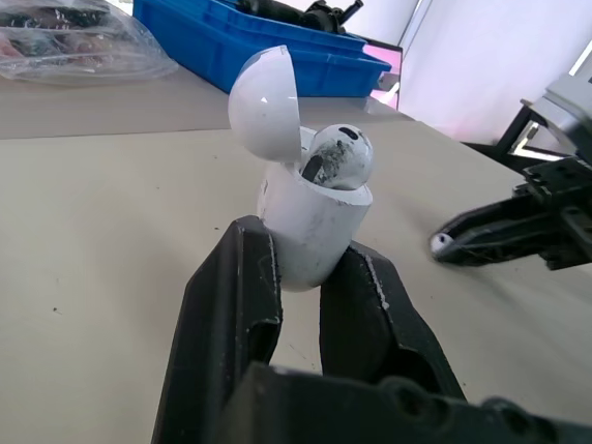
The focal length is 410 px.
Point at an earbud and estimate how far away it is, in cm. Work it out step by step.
Position in the image: (337, 161)
Endpoints: (309, 149), (371, 164)
Apparent size = sqrt((371 - 309)^2 + (164 - 149)^2) = 64 px
Real size: about 1.2 cm
Depth = focal length * real size / apparent size = 410 * 1.2 / 64 = 7.7 cm
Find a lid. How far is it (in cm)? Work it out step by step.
Position in the image: (264, 114)
Endpoints: (257, 52), (269, 159)
Apparent size = sqrt((269 - 257)^2 + (159 - 52)^2) = 108 px
Real size: about 2.0 cm
Depth = focal length * real size / apparent size = 410 * 2.0 / 108 = 7.6 cm
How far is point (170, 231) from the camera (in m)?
0.219
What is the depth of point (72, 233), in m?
0.196
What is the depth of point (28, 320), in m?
0.154
